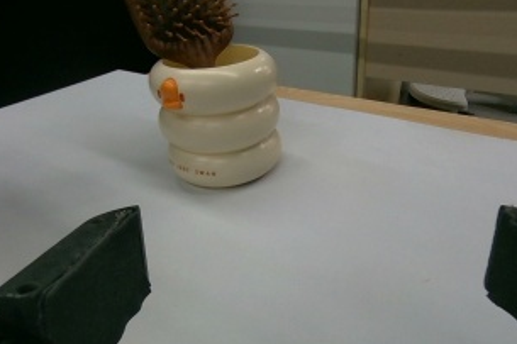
Q: Please work out how wide the cup is.
Options: 385 mm | 764 mm | 97 mm | 194 mm
A: 97 mm
Q: Give me the depth of the cup.
Options: 131 mm | 274 mm | 1208 mm | 576 mm
A: 274 mm
